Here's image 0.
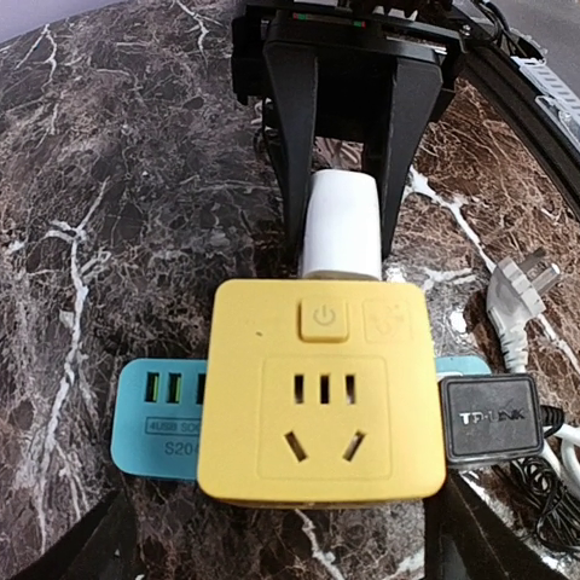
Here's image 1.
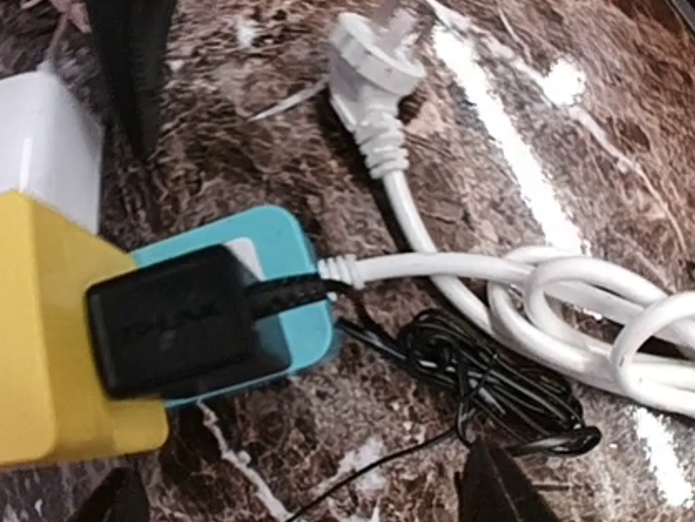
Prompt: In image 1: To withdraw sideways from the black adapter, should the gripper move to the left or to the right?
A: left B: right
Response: B: right

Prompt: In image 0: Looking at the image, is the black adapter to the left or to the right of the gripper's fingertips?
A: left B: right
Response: B: right

